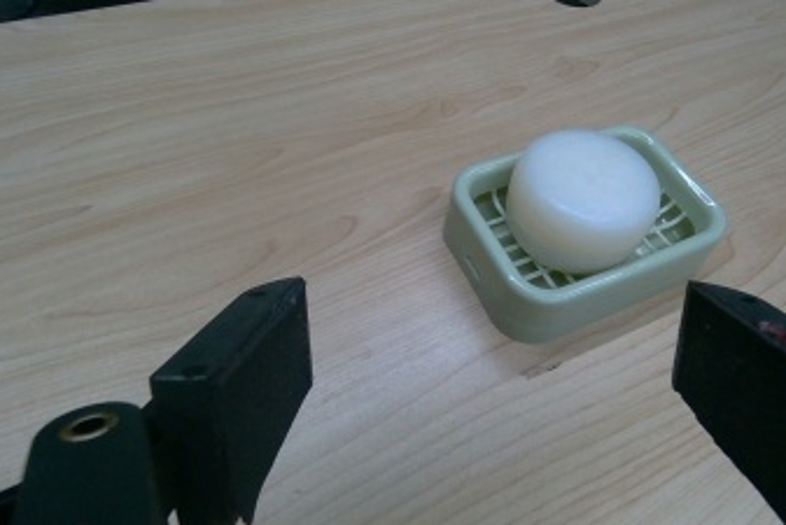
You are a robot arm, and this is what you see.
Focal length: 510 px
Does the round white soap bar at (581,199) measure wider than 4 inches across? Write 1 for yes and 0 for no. 0
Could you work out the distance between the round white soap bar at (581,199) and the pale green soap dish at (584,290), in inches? 1.5 inches
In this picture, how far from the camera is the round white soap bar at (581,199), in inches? 8.3 inches
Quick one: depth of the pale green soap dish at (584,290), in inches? 8.3 inches
